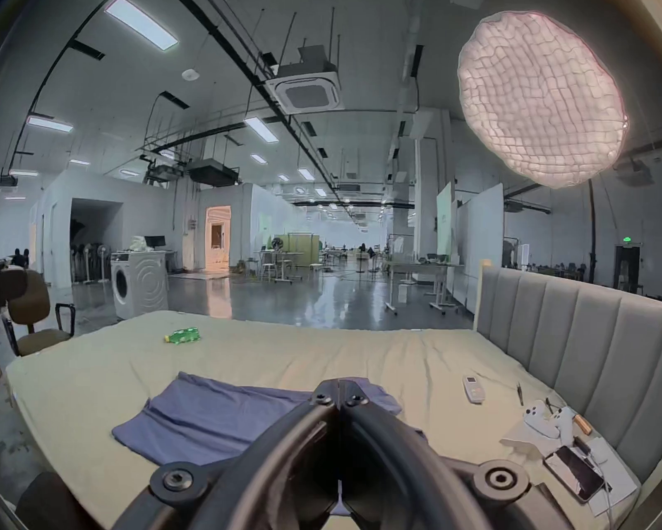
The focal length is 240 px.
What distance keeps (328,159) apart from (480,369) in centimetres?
905.2

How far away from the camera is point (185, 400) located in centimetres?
48.0

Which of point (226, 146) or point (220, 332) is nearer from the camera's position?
point (220, 332)

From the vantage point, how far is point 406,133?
255.30 inches

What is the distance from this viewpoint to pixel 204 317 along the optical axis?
4.151ft

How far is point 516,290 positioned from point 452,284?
3822 millimetres

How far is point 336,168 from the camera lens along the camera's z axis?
857.0 centimetres

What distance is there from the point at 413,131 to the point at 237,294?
196.88 inches

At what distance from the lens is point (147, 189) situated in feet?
19.895

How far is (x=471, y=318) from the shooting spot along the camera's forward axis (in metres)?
2.906

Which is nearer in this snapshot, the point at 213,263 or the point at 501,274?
the point at 501,274

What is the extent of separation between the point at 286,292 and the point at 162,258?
8.591 feet

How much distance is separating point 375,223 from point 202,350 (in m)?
7.621

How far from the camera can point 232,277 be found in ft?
20.944

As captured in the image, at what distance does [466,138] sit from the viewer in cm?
613.2

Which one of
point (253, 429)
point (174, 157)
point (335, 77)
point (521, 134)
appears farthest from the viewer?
point (174, 157)

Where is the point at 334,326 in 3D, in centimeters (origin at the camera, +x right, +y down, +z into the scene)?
(4.5, 73.4, 272.4)

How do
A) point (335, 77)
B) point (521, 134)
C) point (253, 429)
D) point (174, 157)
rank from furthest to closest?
point (174, 157)
point (335, 77)
point (521, 134)
point (253, 429)

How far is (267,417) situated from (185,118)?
343.42 inches

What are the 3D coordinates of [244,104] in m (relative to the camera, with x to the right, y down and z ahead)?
(-2.509, -4.659, 5.494)

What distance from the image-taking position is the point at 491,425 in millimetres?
390

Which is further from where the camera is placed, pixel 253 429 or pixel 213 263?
pixel 213 263

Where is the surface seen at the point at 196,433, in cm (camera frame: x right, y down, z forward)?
(-30.3, 36.3, 37.3)
